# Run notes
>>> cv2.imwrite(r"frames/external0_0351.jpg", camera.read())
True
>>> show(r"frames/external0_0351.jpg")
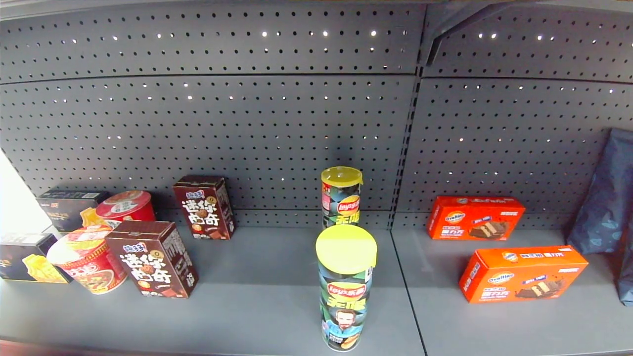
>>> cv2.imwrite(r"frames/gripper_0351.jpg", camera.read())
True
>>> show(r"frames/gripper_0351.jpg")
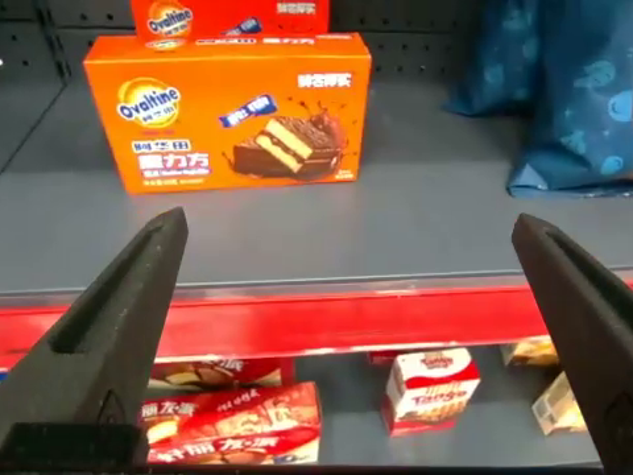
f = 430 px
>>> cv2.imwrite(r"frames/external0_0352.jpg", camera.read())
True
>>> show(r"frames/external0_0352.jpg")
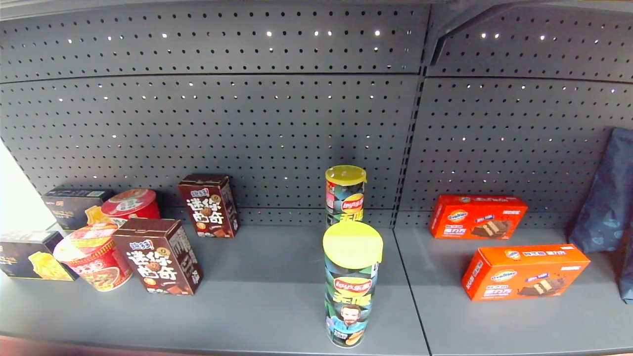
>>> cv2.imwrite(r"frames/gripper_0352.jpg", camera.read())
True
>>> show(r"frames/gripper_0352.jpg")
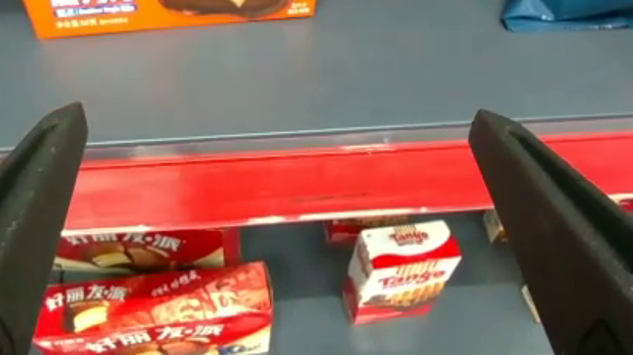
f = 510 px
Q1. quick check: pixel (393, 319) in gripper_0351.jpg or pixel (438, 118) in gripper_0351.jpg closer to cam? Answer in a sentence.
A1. Pixel (393, 319) in gripper_0351.jpg is nearer.

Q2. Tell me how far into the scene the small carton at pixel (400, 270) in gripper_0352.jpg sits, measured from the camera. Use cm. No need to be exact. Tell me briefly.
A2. 57 centimeters, roughly.

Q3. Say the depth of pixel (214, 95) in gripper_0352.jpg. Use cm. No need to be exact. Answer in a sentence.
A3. I'd say 27 centimeters.

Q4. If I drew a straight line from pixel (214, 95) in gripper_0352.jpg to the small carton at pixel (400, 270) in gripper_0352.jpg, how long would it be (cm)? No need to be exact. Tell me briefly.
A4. About 36 centimeters, straight-line.

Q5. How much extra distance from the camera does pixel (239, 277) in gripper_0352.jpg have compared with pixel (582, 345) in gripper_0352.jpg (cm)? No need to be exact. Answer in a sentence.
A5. It's 45 centimeters farther away.

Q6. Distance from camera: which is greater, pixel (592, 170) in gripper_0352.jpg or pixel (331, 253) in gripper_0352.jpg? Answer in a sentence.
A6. It's pixel (331, 253) in gripper_0352.jpg.

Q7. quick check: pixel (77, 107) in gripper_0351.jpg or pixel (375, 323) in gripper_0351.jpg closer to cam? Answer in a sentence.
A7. It looks like pixel (375, 323) in gripper_0351.jpg is nearer.

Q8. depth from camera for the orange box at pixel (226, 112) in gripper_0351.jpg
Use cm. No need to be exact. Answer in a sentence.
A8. I'd say 29 centimeters.

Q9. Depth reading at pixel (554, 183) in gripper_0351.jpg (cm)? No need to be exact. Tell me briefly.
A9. 34 centimeters, roughly.

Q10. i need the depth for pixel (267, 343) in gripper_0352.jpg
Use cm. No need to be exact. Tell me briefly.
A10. Close to 59 centimeters.

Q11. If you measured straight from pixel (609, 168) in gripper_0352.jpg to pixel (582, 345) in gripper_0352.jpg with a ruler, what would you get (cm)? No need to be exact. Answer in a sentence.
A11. I'd say 24 centimeters.

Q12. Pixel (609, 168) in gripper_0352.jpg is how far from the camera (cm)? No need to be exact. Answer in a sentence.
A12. It's about 30 centimeters away.

